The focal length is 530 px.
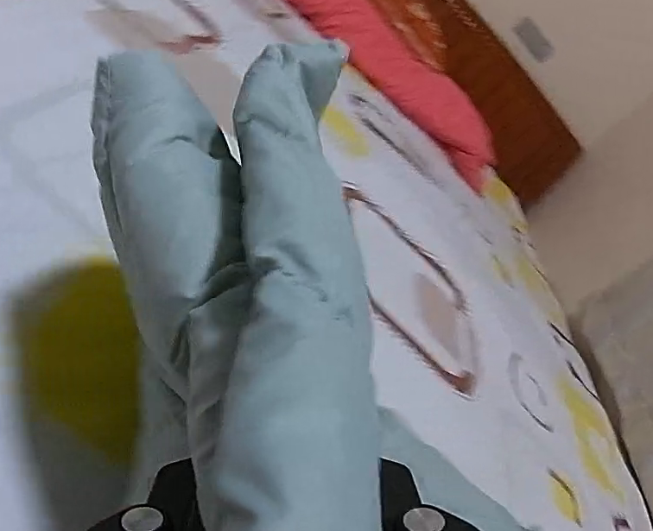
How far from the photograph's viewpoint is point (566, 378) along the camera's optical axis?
3.154 ft

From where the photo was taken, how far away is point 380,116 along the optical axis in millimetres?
1085

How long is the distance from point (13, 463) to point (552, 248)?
1.732 meters

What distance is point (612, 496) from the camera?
0.766m

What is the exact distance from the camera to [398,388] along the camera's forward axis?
43.5 cm

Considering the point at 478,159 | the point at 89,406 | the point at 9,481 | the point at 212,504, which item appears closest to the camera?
the point at 212,504

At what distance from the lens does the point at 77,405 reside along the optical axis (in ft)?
0.657

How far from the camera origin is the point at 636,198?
146.8 cm

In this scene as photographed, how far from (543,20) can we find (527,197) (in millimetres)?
672

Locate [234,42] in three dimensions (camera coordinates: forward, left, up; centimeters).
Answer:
(68.1, 12.2, 30.8)

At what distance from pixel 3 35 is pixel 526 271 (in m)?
1.278

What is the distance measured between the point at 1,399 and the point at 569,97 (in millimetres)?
2054

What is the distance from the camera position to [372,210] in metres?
0.662

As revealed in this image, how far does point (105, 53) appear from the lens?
1.306 ft

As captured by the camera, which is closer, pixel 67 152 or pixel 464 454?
pixel 67 152

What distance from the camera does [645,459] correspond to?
0.894 m

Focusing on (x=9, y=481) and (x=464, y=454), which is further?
(x=464, y=454)

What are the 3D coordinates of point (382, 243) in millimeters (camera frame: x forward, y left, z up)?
(613, -64, 26)

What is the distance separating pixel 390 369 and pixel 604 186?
60.57 inches

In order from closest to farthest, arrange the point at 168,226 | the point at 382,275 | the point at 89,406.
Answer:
the point at 168,226 < the point at 89,406 < the point at 382,275

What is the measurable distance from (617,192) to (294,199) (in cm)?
177.4

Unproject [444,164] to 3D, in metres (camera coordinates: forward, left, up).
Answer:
(1.286, -0.293, 0.251)

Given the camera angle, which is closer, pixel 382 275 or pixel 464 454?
pixel 464 454
